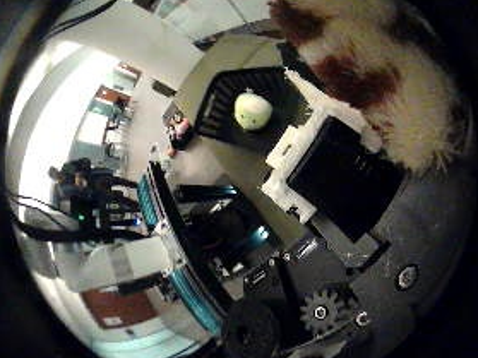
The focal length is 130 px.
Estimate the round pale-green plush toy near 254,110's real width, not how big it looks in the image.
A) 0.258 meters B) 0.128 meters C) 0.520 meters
B)
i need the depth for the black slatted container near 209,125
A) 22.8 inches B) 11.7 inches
A)
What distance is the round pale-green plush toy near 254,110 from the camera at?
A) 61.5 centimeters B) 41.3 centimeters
B)
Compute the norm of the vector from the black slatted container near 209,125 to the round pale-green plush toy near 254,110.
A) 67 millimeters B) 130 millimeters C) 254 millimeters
C)
